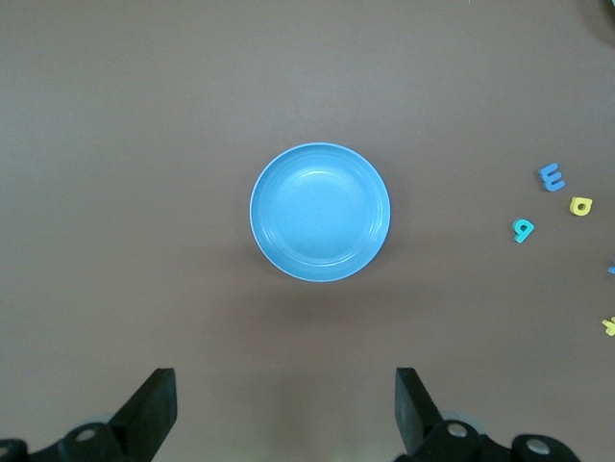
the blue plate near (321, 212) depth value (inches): 21.3
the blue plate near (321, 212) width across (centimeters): 19.7
